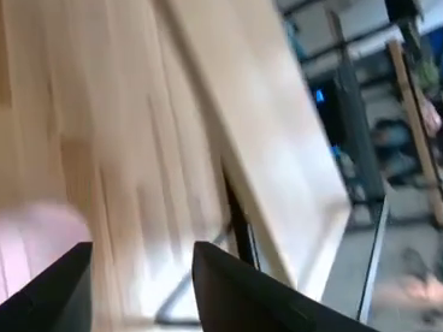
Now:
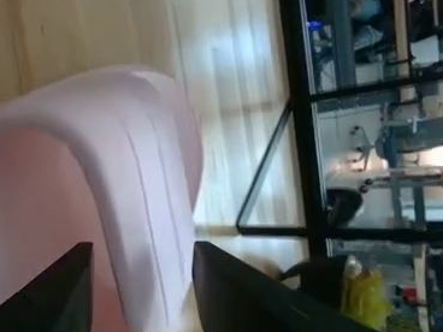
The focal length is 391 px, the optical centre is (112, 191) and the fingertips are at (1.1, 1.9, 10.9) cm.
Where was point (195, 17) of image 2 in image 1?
[122, 166]
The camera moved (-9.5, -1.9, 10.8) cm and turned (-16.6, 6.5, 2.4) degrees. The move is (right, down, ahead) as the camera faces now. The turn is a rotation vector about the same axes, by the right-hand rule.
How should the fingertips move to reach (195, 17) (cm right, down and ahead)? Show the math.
Same point in image 1: (122, 166)
Lens distortion: small
With the camera's turn undone = (122, 166) rotated by (16.6, -6.5, -2.4) degrees = (73, 47)
Parallax in x = 73 − 195 = -122 px
Pixels from centre = 73 − 112 = -39 px
Depth = (focal length × move right − pixels from centre × move ahead) / parallax = (391 × (-9.5) − (-39) × 10.8) / (-122) = (-3714.5 − (-421.2)) / (-122) = -3293.3 / (-122) = 27.0 cm
Right of the camera = (x − centre x) × depth / focal length = (195 − 112) × 27.0 / 391 = 5.7 cm
Down from the camera = (y − centre y) × depth / focal length = (17 − 191) × 27.0 / 391 = -12.0 cm
From the fingertips = (right, down, depth) − fingertips = (5.7, -12.0, 27.0) − (1.1, 1.9, 10.9) = (4.6, -13.9, 16.1) cm
Would closing now pinch that exact spot? no
